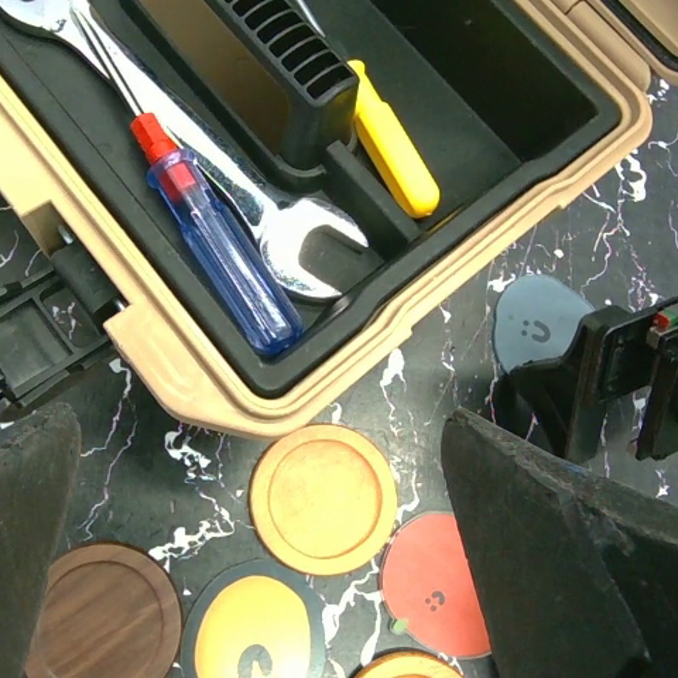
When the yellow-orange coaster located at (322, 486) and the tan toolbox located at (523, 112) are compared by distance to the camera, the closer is the tan toolbox.
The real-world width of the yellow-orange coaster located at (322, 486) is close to four inches.
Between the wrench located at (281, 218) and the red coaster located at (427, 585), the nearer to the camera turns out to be the wrench.
